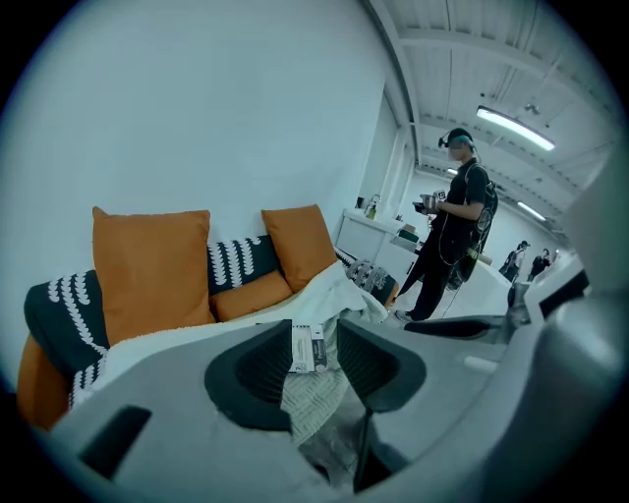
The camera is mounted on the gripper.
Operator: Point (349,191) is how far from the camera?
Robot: 128.0 cm
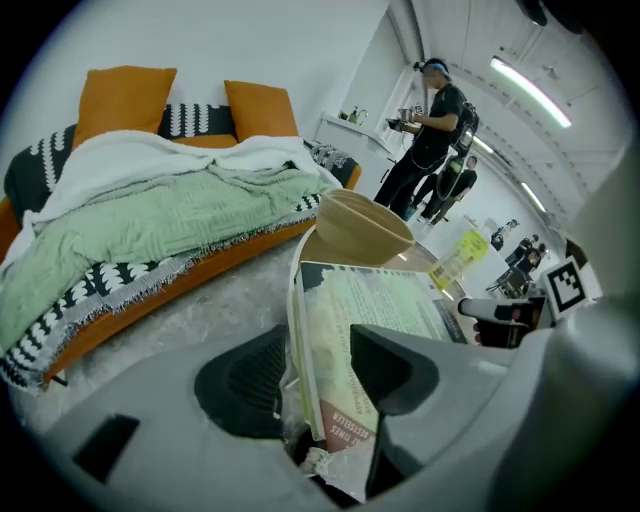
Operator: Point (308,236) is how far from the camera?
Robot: 29.8 cm
